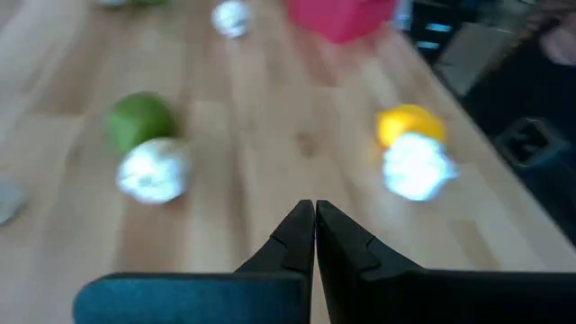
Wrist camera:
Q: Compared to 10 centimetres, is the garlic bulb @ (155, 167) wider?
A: no
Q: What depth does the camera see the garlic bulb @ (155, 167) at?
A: 18.5 centimetres
